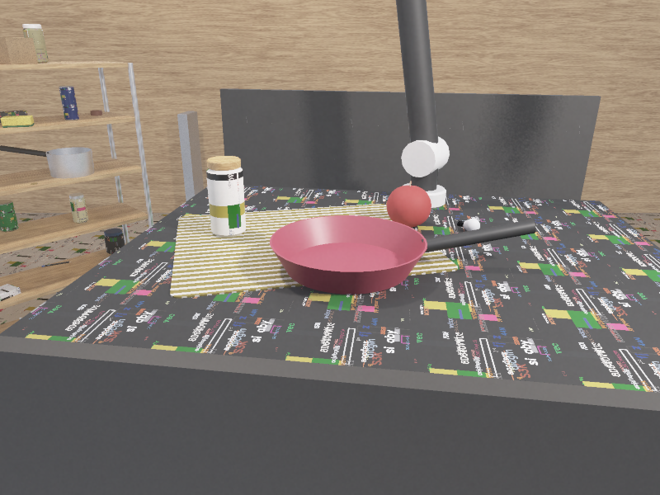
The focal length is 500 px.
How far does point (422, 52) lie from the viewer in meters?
1.000

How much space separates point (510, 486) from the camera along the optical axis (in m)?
0.363

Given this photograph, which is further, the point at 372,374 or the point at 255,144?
the point at 255,144

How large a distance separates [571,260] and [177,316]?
0.622 meters

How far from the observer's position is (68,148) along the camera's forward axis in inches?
84.29

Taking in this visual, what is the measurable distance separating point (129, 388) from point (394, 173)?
1059 mm

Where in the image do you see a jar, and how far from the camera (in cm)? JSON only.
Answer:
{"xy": [226, 195], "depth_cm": 87.1}

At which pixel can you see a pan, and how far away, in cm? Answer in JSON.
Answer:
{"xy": [366, 250], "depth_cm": 84.1}

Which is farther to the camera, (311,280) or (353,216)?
(353,216)

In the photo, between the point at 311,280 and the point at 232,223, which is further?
the point at 232,223

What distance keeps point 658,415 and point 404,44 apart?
2.806 feet

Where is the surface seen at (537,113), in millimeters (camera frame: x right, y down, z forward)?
(511, -330, 1237)

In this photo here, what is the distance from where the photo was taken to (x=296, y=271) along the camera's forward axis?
2.303ft

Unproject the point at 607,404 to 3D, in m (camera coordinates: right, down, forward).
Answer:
(0.182, 0.103, 0.329)

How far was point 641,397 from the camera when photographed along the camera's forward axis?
337 millimetres

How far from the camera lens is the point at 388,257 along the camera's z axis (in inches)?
31.97

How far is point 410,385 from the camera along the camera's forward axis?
1.136ft

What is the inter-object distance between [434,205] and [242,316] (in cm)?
57.4

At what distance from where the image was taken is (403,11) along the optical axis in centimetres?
98.6
